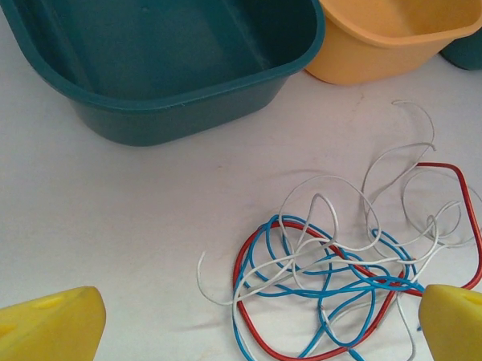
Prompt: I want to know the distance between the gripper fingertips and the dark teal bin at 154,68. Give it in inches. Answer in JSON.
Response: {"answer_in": 7.4}

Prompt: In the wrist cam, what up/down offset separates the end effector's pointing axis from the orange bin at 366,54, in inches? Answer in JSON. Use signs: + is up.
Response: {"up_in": 2.3}

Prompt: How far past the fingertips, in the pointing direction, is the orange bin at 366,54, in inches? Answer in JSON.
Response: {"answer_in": 6.5}

